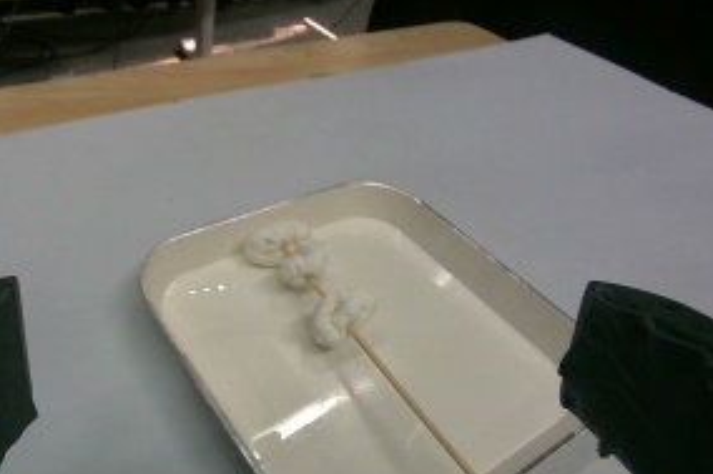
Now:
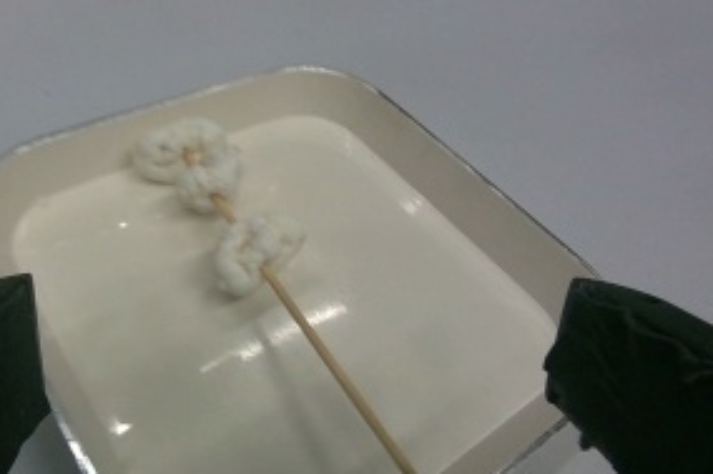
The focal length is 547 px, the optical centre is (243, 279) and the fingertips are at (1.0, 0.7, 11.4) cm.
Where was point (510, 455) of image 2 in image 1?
[534, 457]
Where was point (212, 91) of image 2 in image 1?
[300, 200]
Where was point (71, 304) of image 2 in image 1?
[209, 352]
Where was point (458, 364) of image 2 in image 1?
[493, 400]
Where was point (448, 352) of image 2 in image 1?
[485, 391]
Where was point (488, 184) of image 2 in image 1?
[507, 270]
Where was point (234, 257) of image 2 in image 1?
[328, 318]
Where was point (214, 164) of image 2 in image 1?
[309, 253]
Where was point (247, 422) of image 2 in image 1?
[343, 435]
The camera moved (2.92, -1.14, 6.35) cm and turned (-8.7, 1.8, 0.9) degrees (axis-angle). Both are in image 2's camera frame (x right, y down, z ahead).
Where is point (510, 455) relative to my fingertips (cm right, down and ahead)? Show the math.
Match in image 1: (534, 457)
Lens distortion: small
With the camera's turn undone = (534, 457) rotated by (8.7, -1.8, -0.9) degrees = (504, 363)
Parallax in y = 363 - 455 = -92 px
Pixels from centre = 363 - 279 = 84 px
Depth = (focal length · move down - pixels from centre · move ahead) / parallax = (547 · (-1.14) - 84 · 6.35) / (-92) = (-623.58 - 533.4) / (-92) = -1156.98 / (-92) = 12.6 cm
Right of the camera = (x - centre x) · depth / focal length = (510 - 243) · 12.6 / 547 = 6.2 cm
Down from the camera = (y - centre y) · depth / focal length = (455 - 279) · 12.6 / 547 = 4.1 cm
From the fingertips = (right, down, depth) - fingertips = (6.2, 4.1, 12.6) - (1.0, 0.7, 11.4) = (5.2, 3.4, 1.2) cm
Would the fingertips close on that exact spot? no
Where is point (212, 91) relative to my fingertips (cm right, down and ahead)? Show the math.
Match in image 1: (300, 200)
Lens distortion: small
With the camera's turn undone = (300, 200) rotated by (8.7, -1.8, -0.9) degrees = (282, 112)
Parallax in x = 282 - 212 = 70 px
Pixels from centre = 282 - 243 = 39 px
Depth = (focal length · move right - pixels from centre · move ahead) / parallax = (547 · 2.92 - 39 · 6.35) / 70 = (1597.24 - 247.65) / 70 = 1349.59 / 70 = 19.3 cm
Right of the camera = (x - centre x) · depth / focal length = (212 - 243) · 19.3 / 547 = -1.1 cm
Down from the camera = (y - centre y) · depth / focal length = (91 - 279) · 19.3 / 547 = -6.6 cm
From the fingertips = (right, down, depth) - fingertips = (-1.1, -6.6, 19.3) - (1.0, 0.7, 11.4) = (-2.1, -7.3, 7.9) cm
Would the fingertips close on that exact spot? no
